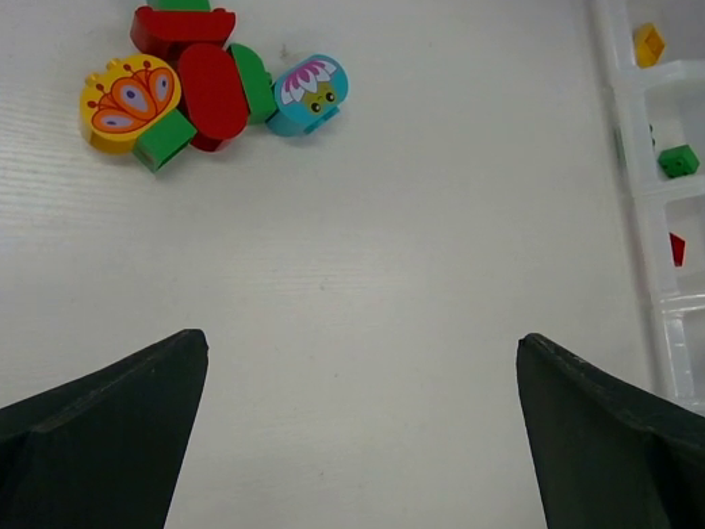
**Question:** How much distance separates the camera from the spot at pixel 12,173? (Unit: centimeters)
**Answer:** 31.8 centimeters.

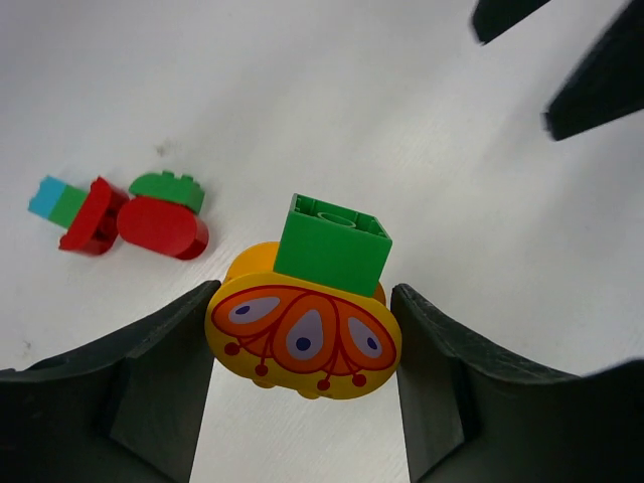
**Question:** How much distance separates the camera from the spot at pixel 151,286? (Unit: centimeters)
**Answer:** 31.7 centimeters.

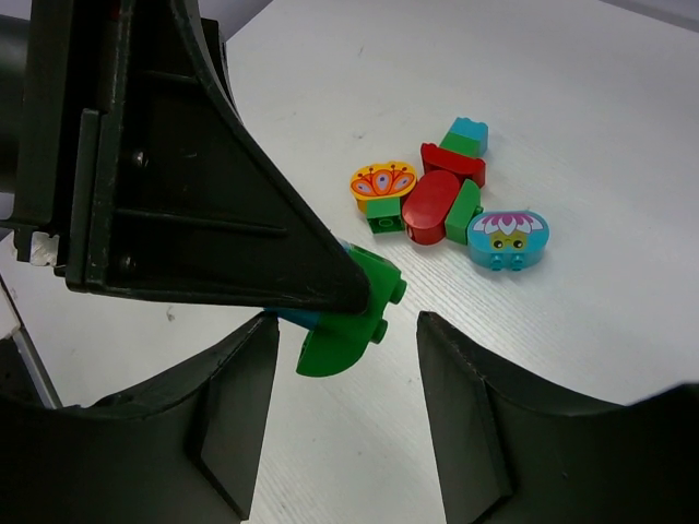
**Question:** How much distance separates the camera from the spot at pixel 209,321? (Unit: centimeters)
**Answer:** 42.0 centimeters.

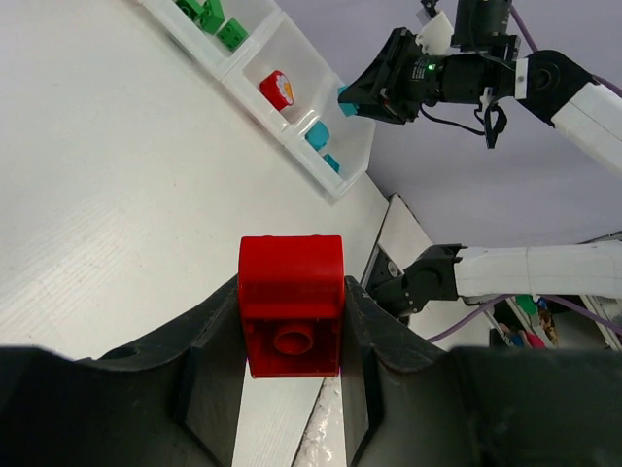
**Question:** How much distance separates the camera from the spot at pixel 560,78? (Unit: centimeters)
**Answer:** 37.9 centimeters.

